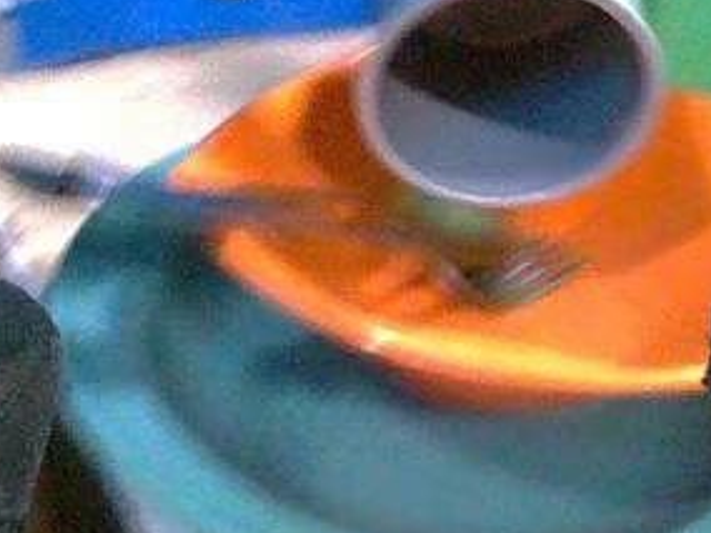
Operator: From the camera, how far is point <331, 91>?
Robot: 12.8 inches
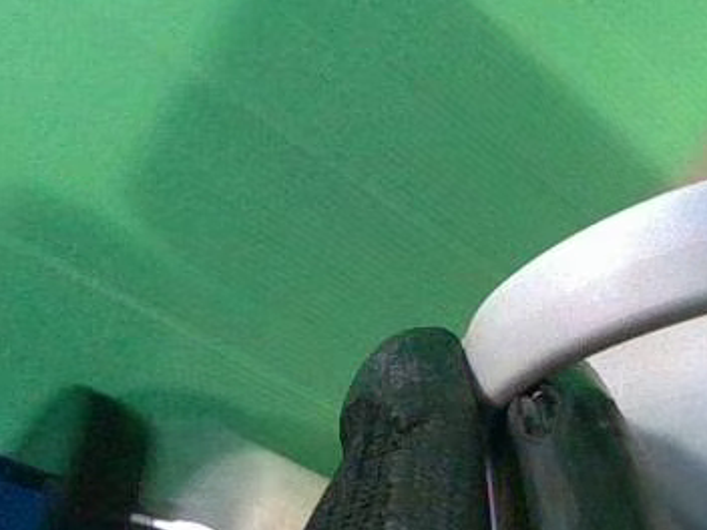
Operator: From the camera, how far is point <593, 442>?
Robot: 2.6 inches
